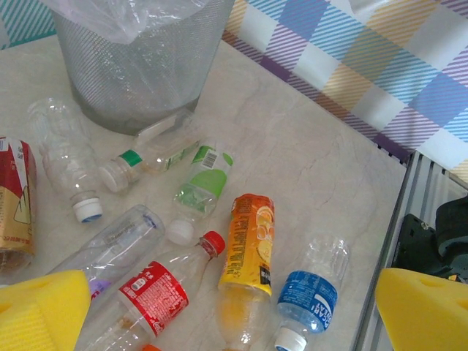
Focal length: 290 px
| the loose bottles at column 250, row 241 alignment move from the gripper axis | right 25 mm, down 150 mm |
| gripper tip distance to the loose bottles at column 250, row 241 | 259 mm |
